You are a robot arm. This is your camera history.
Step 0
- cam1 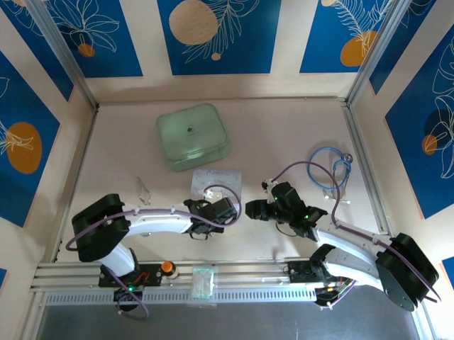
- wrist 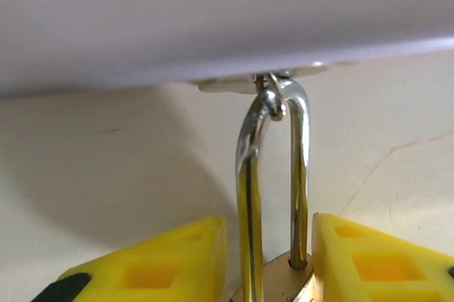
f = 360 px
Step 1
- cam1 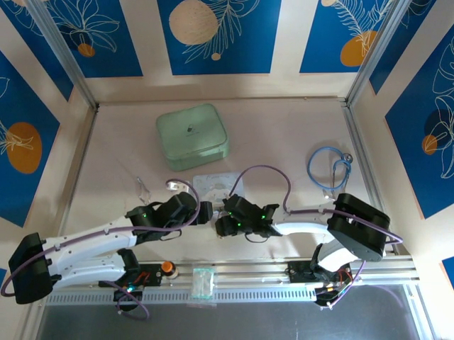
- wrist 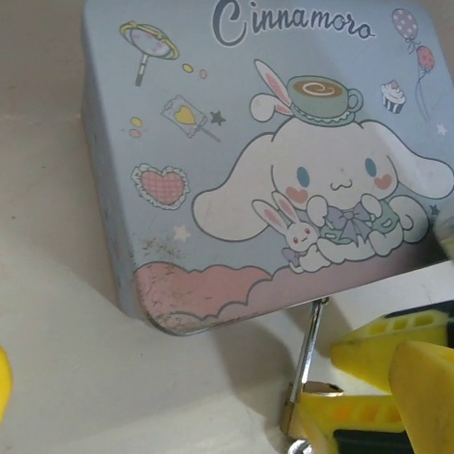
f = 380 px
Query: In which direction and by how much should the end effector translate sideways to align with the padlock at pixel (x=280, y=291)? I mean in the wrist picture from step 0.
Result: 0.3 cm to the right
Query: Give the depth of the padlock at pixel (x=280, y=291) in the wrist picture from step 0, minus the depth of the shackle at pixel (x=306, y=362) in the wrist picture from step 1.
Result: -10.3 cm
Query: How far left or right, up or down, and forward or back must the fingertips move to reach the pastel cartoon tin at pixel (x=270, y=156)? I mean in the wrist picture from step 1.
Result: 2.7 cm to the right / 3.2 cm up / 7.3 cm forward
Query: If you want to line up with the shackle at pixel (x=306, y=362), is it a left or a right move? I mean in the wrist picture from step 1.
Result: right
